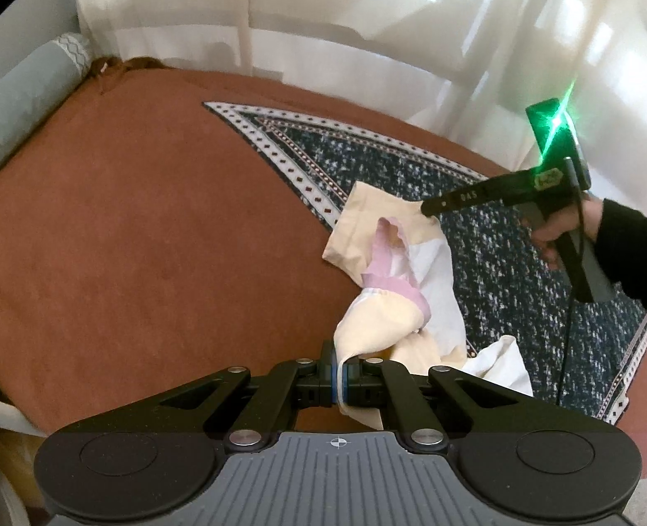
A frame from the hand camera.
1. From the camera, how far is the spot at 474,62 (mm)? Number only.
423
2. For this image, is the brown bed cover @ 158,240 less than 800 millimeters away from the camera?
yes
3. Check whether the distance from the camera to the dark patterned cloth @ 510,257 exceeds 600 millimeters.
no
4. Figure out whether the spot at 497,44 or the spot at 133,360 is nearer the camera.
spot at 133,360
